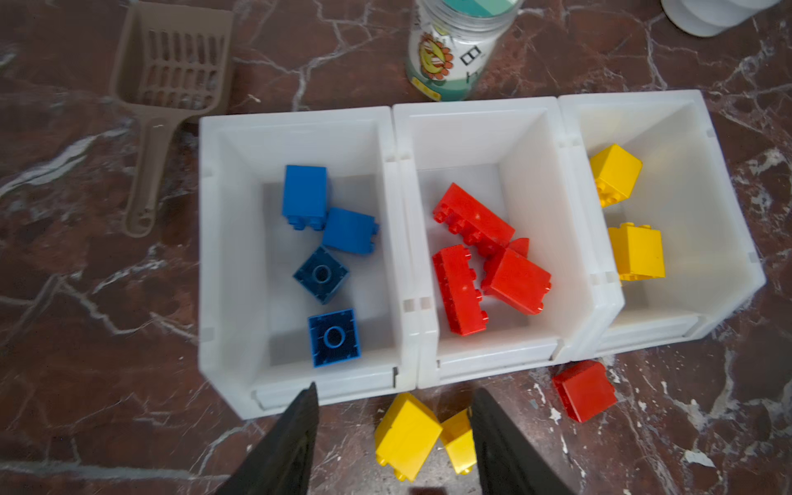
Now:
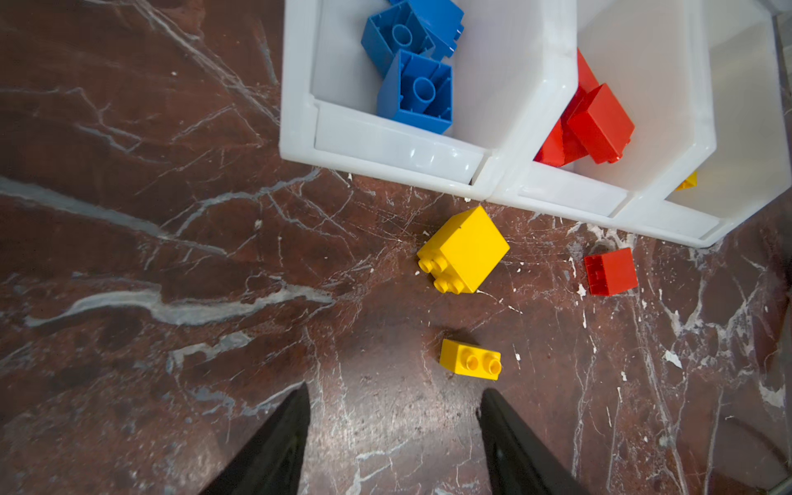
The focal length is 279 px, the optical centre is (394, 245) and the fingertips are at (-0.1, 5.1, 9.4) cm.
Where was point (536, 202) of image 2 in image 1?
[464, 376]
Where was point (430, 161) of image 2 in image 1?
[355, 385]
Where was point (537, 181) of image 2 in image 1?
[452, 366]
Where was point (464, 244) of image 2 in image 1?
[397, 443]
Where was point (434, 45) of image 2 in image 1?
[347, 271]
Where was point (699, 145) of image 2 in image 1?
[604, 304]
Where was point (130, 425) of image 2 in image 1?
out of view
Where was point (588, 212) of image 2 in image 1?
[525, 364]
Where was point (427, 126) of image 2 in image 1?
[340, 367]
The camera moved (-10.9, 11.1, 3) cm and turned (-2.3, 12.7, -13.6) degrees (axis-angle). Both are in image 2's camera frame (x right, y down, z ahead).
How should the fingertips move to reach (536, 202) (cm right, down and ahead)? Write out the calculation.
Same point in image 1: (464, 376)
Lens distortion: small
Corrected for the turn = (464, 376) rotated by (2.3, -12.7, 13.6) degrees = (371, 366)
Shift in x = 371 − 536 = -165 px
Pixels from centre = 371 − 394 = -23 px
Depth = (focal length × move right − pixels from centre × move ahead) ÷ shift = (279 × (-10.9) − (-23) × 3) ÷ (-165) = (-3041.1 − (-69)) ÷ (-165) = -2972.1 ÷ (-165) = 18.0 cm
Right of the camera ≈ 9.2 cm
Down from the camera ≈ -2.6 cm
Offset = (right, down, depth) − fingertips = (9.2, -2.6, 18.0) − (-0.1, 5.1, 9.4) = (9.3, -7.7, 8.6) cm
Is that point where the fingertips would close? no
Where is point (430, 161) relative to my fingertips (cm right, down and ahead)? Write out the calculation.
Same point in image 1: (355, 385)
Lens distortion: small, but non-square pixels can throw off triangulation
Depth ≈ 15.0 cm
Right of the camera ≈ 1.9 cm
Down from the camera ≈ -4.2 cm
Offset = (right, down, depth) − fingertips = (1.9, -4.2, 15.0) − (-0.1, 5.1, 9.4) = (2.0, -9.3, 5.6) cm
Is that point where the fingertips would close? no
